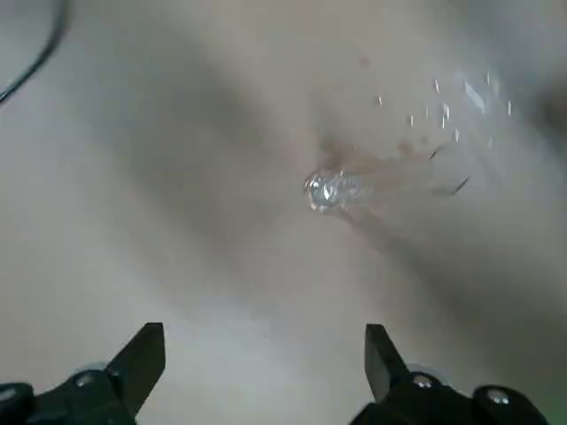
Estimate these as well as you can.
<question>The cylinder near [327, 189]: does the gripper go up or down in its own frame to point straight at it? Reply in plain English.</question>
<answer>To aim directly at the cylinder near [327, 189], the end effector must shift, in its own frame, up.</answer>
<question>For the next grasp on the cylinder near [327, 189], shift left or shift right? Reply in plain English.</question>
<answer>In this image, the cylinder near [327, 189] sits on the gripper's right.</answer>
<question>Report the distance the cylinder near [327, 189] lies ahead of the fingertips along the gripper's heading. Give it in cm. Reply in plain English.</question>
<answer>Along the gripper's pointing direction, the cylinder near [327, 189] lies ahead of the fingertips by 30.6 cm.</answer>
